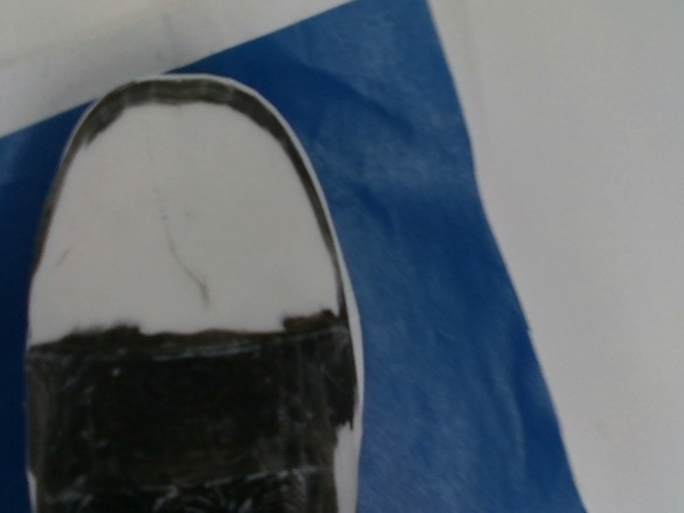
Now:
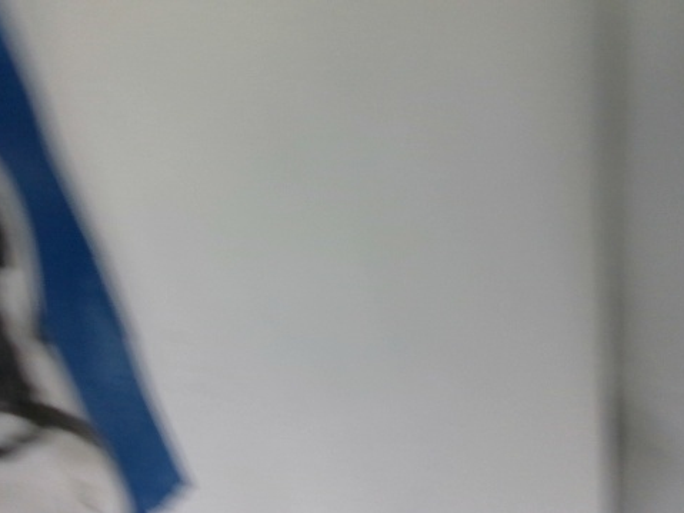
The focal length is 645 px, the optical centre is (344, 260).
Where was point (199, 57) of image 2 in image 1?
out of view
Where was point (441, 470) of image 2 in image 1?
out of view
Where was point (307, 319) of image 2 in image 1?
out of view
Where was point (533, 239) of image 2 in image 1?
out of view
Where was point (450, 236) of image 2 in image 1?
out of view
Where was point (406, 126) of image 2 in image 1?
out of view
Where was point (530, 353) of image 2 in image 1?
out of view
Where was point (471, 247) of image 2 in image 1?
out of view
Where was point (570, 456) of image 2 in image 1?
out of view
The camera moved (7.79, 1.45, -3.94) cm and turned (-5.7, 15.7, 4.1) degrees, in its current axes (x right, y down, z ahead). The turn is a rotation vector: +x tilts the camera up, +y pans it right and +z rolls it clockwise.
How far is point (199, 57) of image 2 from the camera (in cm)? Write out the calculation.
Match in image 1: out of view, so can't triangulate
Depth by eye ≈ 18.8 cm
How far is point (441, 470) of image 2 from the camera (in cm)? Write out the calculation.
Match in image 1: out of view, so can't triangulate
Depth by eye ≈ 29.2 cm
